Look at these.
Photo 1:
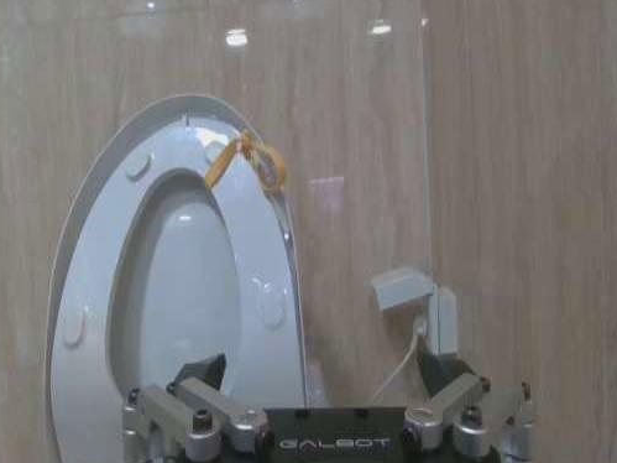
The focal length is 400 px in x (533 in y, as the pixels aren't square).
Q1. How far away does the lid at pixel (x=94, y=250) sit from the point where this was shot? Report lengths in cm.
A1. around 60.4 cm

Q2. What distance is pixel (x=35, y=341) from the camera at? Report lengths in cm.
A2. around 92.2 cm

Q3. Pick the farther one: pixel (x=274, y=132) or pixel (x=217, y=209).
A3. pixel (x=274, y=132)

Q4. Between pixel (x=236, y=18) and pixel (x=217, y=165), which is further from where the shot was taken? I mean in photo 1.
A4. pixel (x=236, y=18)

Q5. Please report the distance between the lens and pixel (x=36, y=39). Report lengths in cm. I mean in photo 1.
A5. around 92.0 cm

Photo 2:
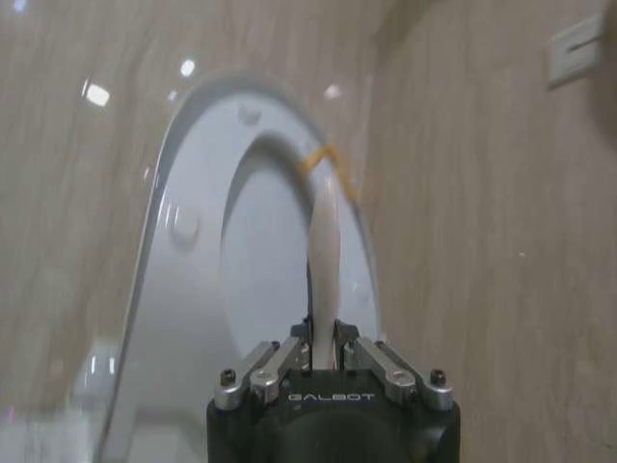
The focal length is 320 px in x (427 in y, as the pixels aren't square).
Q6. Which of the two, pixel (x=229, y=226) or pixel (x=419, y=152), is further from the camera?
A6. pixel (x=419, y=152)

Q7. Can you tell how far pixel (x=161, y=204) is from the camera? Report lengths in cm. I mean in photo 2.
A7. around 36.2 cm

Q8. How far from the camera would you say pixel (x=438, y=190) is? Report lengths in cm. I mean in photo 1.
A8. around 85.3 cm

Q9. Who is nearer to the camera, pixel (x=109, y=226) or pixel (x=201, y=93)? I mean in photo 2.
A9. pixel (x=201, y=93)

